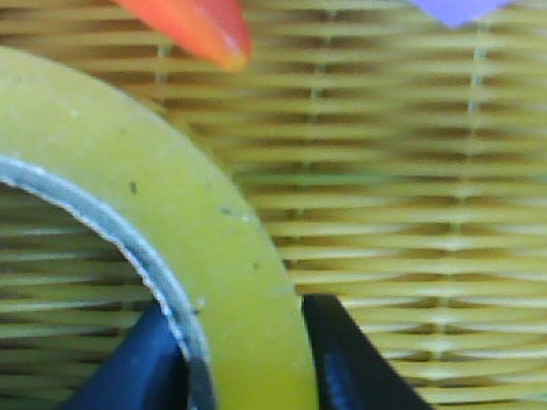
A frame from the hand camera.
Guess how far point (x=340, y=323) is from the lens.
approximately 3.9 in
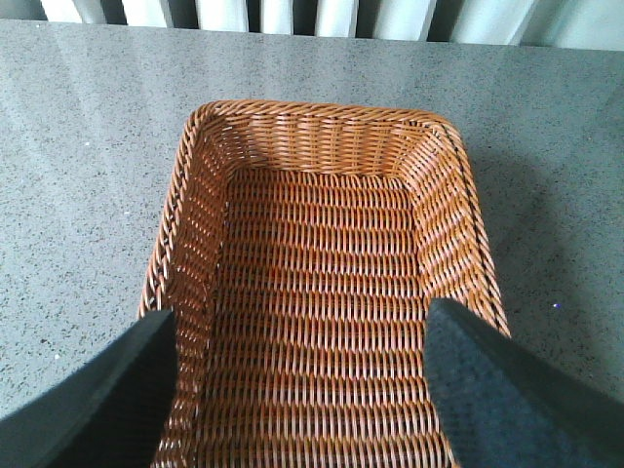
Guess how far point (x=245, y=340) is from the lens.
approximately 14.2 in
